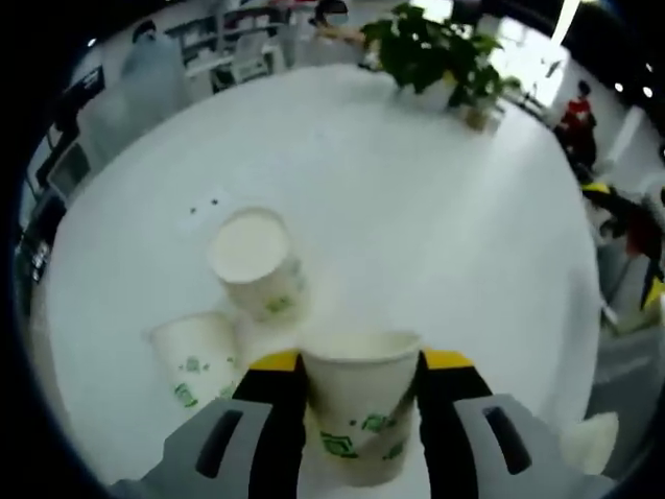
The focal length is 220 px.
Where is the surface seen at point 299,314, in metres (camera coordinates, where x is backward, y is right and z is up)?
(-0.177, -0.028, -0.053)

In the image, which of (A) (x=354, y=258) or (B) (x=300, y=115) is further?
(B) (x=300, y=115)

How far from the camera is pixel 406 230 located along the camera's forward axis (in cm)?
23.6

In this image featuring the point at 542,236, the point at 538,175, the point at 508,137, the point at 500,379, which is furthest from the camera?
the point at 508,137

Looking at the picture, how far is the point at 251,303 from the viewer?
0.401ft

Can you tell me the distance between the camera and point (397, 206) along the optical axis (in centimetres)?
25.6

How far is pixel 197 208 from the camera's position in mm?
253

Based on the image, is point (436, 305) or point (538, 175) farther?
point (538, 175)

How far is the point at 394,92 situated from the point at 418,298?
0.652 m

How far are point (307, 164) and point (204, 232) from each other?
16.6 centimetres

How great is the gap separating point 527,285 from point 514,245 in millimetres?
61

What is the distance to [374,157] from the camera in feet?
1.030

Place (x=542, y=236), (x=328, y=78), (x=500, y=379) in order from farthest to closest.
(x=328, y=78)
(x=542, y=236)
(x=500, y=379)

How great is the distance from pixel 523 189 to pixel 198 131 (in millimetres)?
713

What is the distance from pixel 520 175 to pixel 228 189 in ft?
1.836

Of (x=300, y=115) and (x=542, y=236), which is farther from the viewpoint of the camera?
(x=300, y=115)

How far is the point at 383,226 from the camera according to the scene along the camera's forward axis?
238 millimetres

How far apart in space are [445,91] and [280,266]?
0.603 metres

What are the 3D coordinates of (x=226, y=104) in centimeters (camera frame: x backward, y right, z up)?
(-48.4, -31.7, 41.1)

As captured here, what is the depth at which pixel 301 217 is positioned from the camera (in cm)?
24.2

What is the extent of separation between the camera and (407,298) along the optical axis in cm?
19.2

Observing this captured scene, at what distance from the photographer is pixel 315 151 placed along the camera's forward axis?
0.317m

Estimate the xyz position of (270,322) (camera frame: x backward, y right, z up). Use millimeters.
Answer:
(-177, -53, -61)
